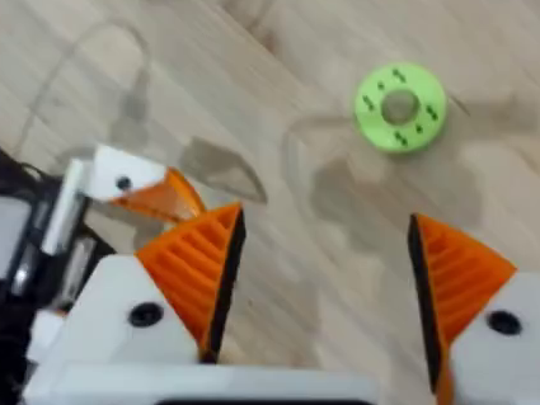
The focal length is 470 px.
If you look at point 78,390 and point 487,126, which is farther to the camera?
point 487,126

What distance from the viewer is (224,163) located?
516 millimetres

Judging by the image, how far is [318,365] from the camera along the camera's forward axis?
535mm

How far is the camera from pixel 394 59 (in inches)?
18.14

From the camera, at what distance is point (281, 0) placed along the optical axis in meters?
0.475

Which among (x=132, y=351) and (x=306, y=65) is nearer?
(x=132, y=351)

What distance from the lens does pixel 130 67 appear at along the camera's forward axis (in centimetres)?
52.0

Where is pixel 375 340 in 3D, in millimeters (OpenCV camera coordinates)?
(118, 155, 515)

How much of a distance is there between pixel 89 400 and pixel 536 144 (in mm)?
468

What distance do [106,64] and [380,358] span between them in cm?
44.7

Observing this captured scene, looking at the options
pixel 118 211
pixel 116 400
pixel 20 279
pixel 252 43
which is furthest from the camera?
pixel 118 211

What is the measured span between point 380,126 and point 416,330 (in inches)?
9.03

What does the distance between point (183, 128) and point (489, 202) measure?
1.104 ft

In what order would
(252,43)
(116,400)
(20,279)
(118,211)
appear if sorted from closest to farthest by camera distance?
1. (116,400)
2. (20,279)
3. (252,43)
4. (118,211)

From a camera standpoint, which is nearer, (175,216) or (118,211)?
(175,216)

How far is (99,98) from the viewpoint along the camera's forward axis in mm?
534

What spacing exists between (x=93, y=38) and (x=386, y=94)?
324 millimetres

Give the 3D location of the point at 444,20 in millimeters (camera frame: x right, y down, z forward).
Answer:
(173, -181, 445)

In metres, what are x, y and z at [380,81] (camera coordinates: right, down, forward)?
(0.109, -0.119, 0.449)

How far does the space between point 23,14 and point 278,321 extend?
1.461 ft

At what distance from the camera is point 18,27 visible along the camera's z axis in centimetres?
54.0

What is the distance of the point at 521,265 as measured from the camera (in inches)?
18.45

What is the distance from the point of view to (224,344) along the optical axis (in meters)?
0.554
